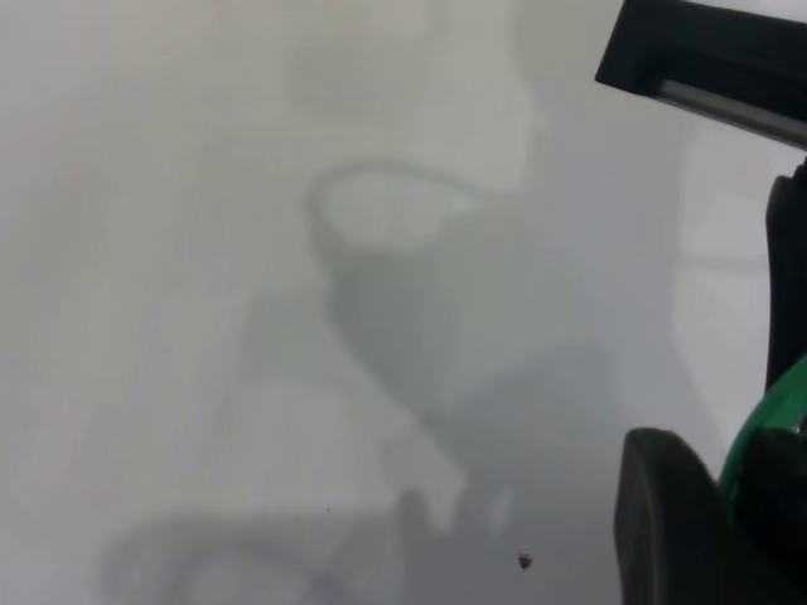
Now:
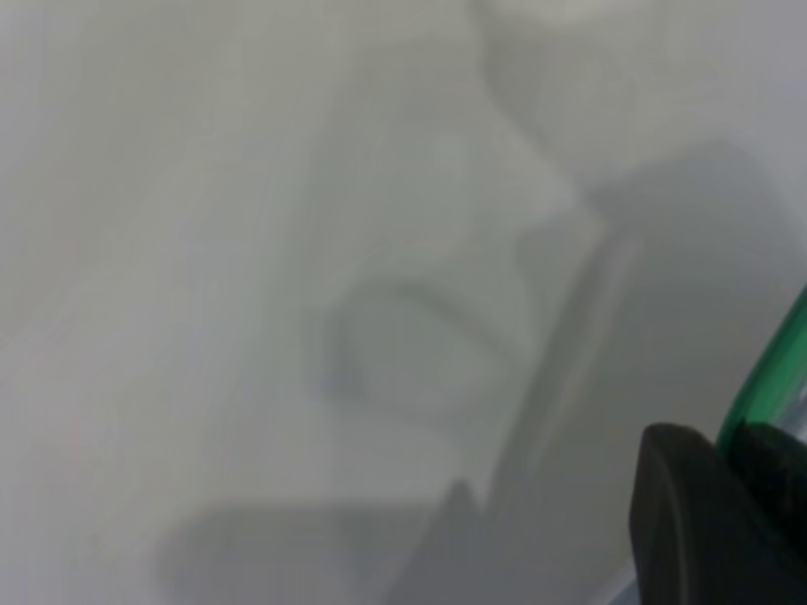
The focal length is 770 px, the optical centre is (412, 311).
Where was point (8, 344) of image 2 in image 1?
out of view
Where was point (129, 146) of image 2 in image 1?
out of view
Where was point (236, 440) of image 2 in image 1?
out of view
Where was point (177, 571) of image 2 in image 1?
out of view
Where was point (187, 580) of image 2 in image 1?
out of view
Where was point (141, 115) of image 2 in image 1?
out of view
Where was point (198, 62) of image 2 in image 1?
out of view
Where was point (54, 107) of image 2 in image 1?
out of view
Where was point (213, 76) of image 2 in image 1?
out of view
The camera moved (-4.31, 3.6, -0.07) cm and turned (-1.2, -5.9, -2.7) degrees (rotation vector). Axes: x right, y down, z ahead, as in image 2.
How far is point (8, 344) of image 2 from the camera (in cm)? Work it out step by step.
Match in image 1: out of view, so can't triangulate
Depth by eye: about 21.8 cm
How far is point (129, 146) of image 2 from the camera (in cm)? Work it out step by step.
Match in image 1: out of view, so can't triangulate
Depth by eye: about 23.9 cm
